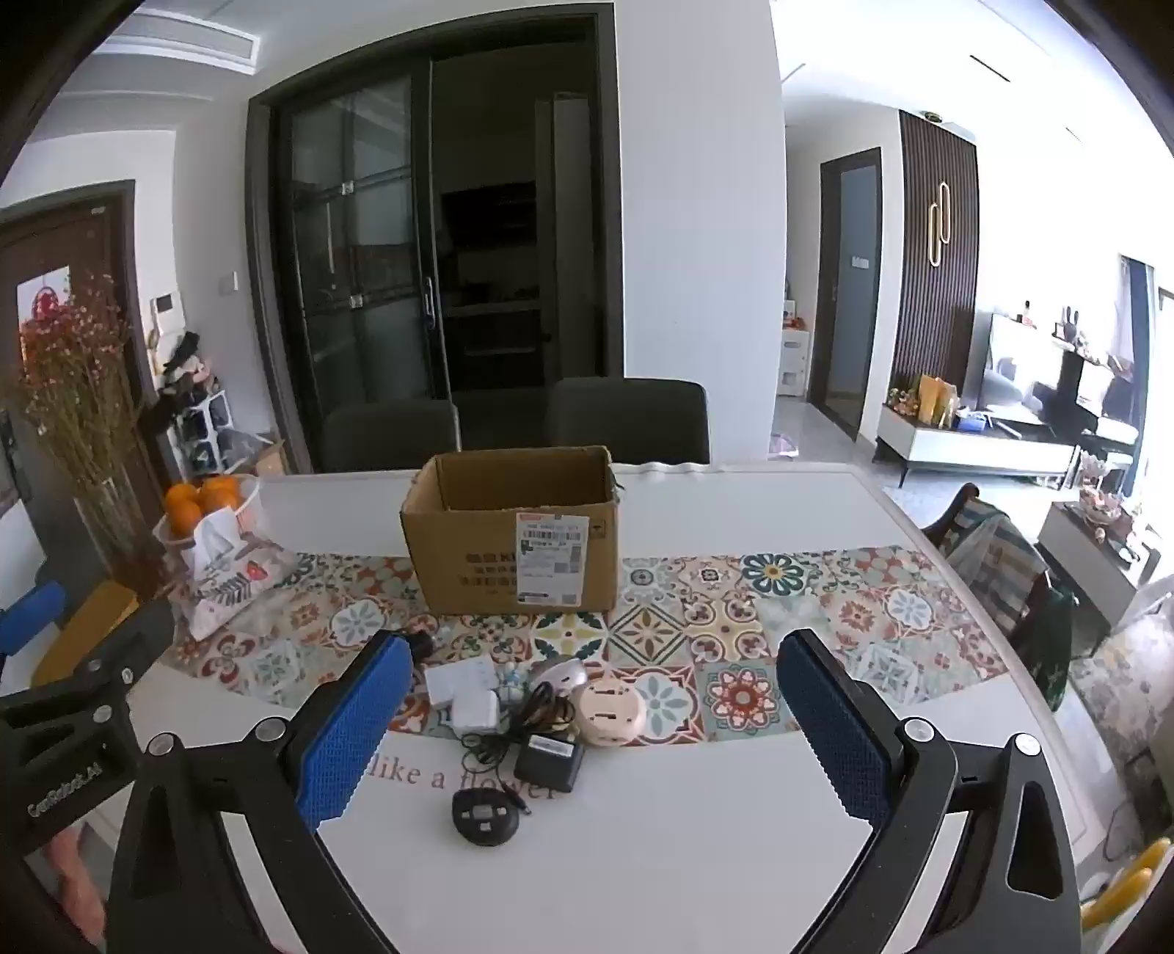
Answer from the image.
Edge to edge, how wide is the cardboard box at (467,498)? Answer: 9.2 in
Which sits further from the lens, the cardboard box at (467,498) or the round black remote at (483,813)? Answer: The cardboard box
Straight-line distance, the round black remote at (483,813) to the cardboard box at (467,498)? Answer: 16.6 in
